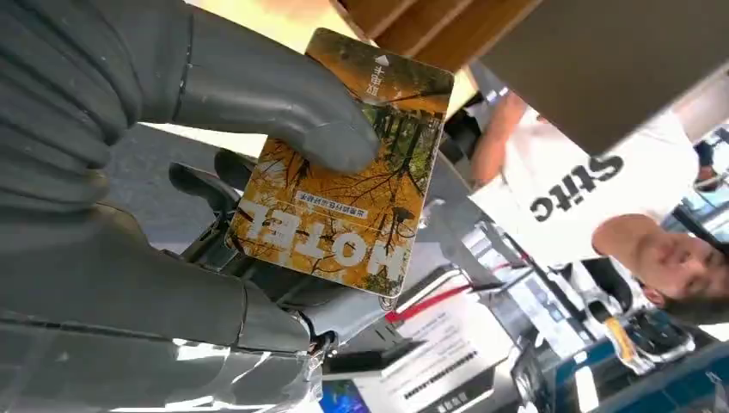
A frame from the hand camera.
> How far does pixel x=462, y=83 lie from the point of view of this shot? Use a full sentence.
The camera's distance to pixel x=462, y=83 comes out to 60.3 cm.
